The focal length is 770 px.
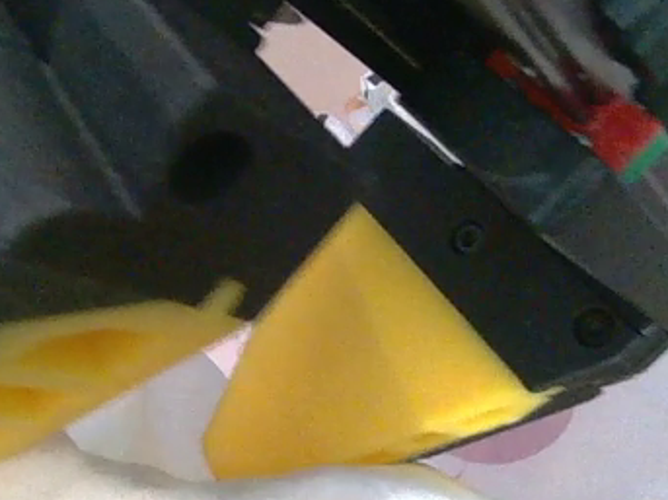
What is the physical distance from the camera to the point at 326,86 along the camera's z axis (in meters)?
0.63

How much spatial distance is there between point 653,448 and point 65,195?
47.9 cm

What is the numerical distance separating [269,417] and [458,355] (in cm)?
4.0

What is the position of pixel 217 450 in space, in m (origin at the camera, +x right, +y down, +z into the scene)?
(-0.023, 0.040, 0.149)

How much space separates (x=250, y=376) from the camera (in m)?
0.15

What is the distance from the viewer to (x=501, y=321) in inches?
4.55

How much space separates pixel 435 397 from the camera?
123mm

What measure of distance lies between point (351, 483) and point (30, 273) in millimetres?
79

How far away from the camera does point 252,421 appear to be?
0.14 metres

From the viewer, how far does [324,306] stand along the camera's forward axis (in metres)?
0.14

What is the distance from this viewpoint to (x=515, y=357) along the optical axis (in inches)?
4.52

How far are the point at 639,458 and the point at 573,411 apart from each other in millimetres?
47

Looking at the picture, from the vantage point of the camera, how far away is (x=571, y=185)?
7.8 cm

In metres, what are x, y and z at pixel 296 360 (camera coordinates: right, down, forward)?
(-0.007, 0.020, 0.140)

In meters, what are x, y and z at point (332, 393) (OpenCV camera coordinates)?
(0.000, 0.025, 0.135)

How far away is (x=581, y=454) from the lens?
0.47 meters

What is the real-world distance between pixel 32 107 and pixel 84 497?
6.0 centimetres
